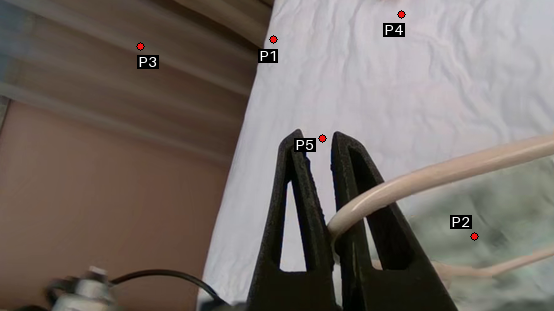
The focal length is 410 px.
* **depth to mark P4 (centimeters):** 68.3
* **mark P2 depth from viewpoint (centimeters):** 45.7
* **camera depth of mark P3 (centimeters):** 136.7
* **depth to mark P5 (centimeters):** 77.7
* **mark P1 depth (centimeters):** 97.7
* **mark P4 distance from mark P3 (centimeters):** 95.9
